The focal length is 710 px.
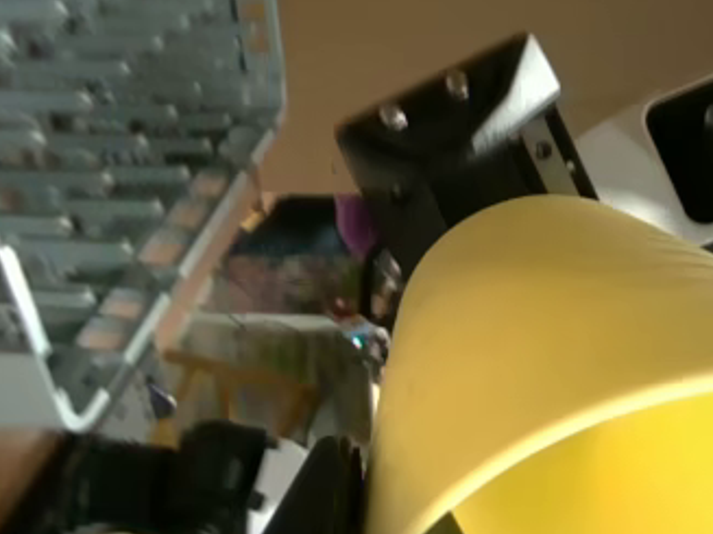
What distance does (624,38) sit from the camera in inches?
32.18

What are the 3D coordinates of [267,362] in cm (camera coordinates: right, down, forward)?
(-38.0, 40.3, 305.6)

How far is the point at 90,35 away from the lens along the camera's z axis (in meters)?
0.490

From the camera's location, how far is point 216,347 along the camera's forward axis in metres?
3.113

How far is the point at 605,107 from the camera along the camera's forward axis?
869mm

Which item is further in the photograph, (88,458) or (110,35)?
(88,458)

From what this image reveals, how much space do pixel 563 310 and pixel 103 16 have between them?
1.700 ft

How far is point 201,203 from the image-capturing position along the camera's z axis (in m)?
0.621

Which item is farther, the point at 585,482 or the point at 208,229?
the point at 208,229

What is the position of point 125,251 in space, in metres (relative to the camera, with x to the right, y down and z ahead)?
(-0.176, -0.012, 0.543)

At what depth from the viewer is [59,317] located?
49.0 cm

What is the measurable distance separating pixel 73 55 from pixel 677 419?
473mm

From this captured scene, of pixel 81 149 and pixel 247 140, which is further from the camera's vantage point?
pixel 247 140

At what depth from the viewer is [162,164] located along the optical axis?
24.32 inches

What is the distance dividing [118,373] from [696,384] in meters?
0.437

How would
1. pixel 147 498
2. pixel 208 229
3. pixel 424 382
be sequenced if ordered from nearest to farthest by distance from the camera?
1. pixel 424 382
2. pixel 147 498
3. pixel 208 229

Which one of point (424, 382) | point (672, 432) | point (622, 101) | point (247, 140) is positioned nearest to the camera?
point (424, 382)

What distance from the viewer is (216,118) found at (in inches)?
28.25

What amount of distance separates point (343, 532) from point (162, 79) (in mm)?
633

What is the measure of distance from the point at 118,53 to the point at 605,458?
1.491 ft

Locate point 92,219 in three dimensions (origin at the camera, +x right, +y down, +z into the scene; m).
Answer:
(-0.196, -0.036, 0.528)

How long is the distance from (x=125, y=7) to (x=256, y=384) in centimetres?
252.6

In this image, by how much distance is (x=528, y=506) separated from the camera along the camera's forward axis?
0.130 m
